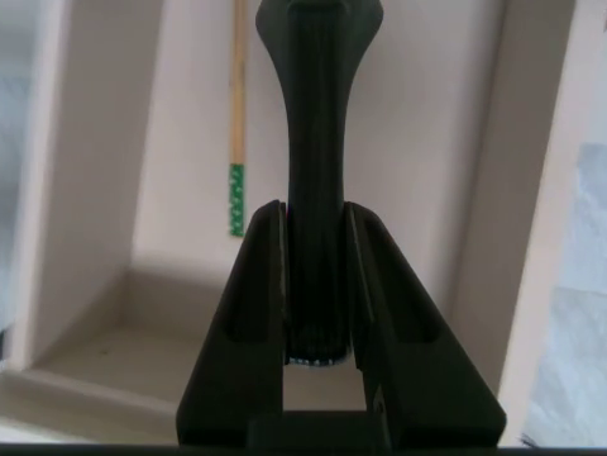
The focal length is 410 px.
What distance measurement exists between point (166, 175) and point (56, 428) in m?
0.242

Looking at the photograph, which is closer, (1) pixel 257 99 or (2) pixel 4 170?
(1) pixel 257 99

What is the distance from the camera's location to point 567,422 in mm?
761

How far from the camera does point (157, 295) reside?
1.385ft

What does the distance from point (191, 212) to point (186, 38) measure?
17.0 cm

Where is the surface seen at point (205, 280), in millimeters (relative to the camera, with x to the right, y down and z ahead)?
(-101, 54, 418)

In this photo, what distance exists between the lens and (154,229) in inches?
16.51

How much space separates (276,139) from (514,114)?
0.671 feet

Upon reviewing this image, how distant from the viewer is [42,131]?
279 millimetres

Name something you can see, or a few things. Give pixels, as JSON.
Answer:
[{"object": "black utensil", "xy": [316, 76]}]

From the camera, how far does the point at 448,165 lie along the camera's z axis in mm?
389

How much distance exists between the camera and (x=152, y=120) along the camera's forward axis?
0.405m

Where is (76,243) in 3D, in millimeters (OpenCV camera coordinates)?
(-185, 13, 328)

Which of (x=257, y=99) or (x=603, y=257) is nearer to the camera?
(x=257, y=99)

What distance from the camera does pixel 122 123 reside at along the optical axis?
35.9 cm

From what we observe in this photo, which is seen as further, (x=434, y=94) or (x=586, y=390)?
(x=586, y=390)

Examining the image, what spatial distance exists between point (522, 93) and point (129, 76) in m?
0.315

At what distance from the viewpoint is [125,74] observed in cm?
35.0
